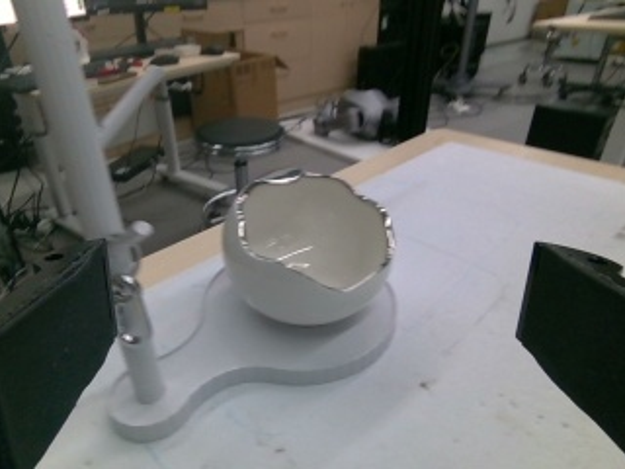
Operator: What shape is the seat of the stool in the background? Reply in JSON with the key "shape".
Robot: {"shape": "round"}
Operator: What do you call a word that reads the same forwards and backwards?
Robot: A palindrome
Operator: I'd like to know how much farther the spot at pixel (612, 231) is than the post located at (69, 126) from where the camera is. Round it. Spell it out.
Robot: Thirty-four centimetres.
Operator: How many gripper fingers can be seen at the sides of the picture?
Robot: There are two gripper fingers.
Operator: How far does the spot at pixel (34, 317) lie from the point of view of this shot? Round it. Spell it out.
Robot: Six centimetres.
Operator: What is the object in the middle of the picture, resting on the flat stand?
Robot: A white bowl with a wavy silver rim
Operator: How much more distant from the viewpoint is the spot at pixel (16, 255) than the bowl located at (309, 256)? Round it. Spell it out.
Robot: One hundred seven centimetres.
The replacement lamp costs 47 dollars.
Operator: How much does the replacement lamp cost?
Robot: 47 dollars
